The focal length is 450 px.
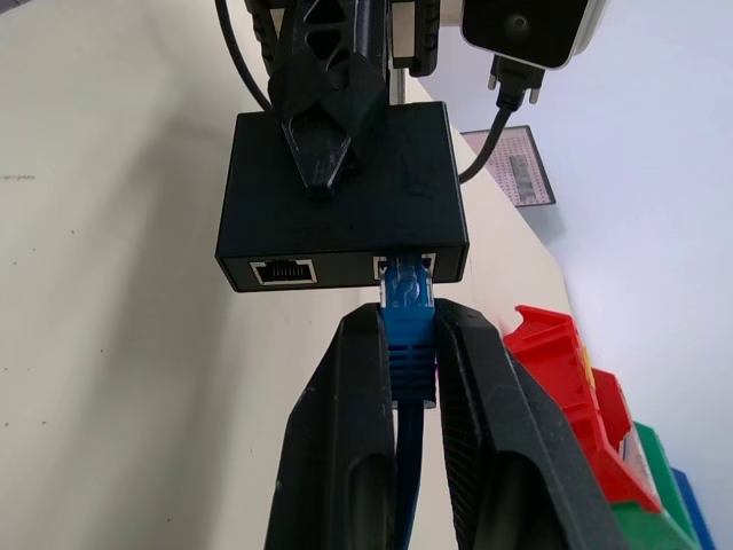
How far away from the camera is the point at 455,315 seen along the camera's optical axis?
89 millimetres

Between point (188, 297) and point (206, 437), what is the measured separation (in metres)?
0.060

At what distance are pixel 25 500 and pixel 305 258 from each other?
0.109 metres

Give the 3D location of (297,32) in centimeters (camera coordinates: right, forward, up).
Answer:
(-1.6, 11.3, 6.1)

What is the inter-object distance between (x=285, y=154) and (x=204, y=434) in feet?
0.398

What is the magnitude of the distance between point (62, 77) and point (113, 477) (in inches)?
6.63

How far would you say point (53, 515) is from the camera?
0.130 metres

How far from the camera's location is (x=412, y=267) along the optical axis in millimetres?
102

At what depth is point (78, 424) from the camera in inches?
5.68

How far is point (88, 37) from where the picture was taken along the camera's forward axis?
216mm

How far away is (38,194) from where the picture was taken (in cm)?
16.5

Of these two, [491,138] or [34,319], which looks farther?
[491,138]

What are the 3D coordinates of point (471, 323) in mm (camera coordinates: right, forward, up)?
(21, 85, -9)

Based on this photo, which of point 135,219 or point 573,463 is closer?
point 573,463

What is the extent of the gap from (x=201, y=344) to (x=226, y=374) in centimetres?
1.7

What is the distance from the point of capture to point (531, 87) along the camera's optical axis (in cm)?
15.9

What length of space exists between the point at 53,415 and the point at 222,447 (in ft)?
0.207

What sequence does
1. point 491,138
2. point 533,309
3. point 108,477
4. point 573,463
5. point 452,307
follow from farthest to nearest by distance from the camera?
point 533,309 → point 491,138 → point 108,477 → point 452,307 → point 573,463

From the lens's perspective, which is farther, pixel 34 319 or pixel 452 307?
pixel 34 319

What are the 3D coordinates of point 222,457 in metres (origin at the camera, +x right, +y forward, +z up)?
(-0.055, 0.179, -0.073)

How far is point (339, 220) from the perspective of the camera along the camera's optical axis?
10.4 centimetres

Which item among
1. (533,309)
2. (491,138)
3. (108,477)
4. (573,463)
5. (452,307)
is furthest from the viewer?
(533,309)

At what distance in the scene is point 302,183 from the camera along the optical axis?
0.108 metres
